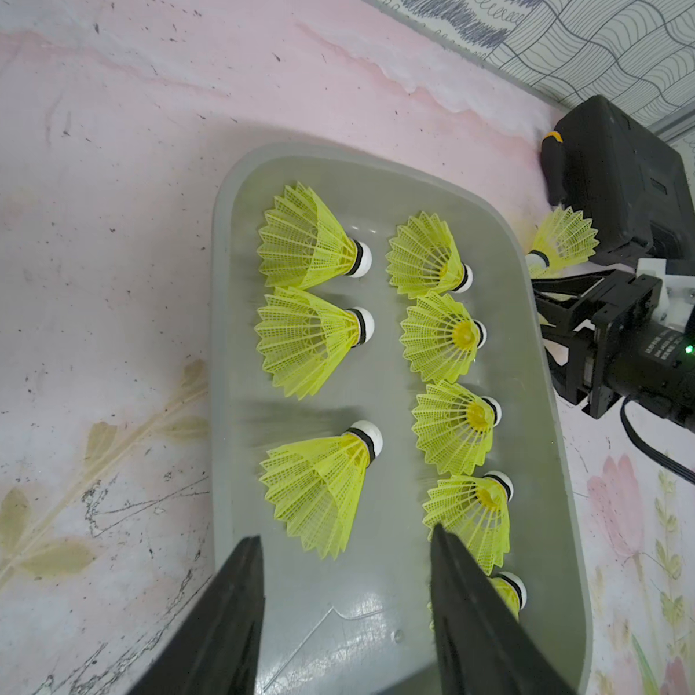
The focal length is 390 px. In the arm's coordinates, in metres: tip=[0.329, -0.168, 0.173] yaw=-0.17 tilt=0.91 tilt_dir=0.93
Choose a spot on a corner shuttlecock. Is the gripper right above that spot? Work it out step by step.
Corner shuttlecock: at (424, 262)
Spot straight below the gripper: (211, 510)
Error right in the image: about 0.140 m
Error up in the image: about 0.170 m
Image right, in the arm's axes = (cos(yaw), sin(yaw)) = (cos(-0.17), sin(-0.17)) = (0.986, -0.169)
Image up, in the arm's axes = (-sin(yaw), cos(yaw)) = (0.169, 0.986)
Move = error right * image right + error up * image up = 0.140 * (0.986, -0.169) + 0.170 * (0.169, 0.986) = (0.167, 0.144) m
Target = tip + move = (0.329, -0.168) + (0.167, 0.144) = (0.496, -0.024) m
Distance to move = sqrt(0.167^2 + 0.144^2) = 0.221 m
Lined up (within 0.02 m)? 0.221 >= 0.02, so no
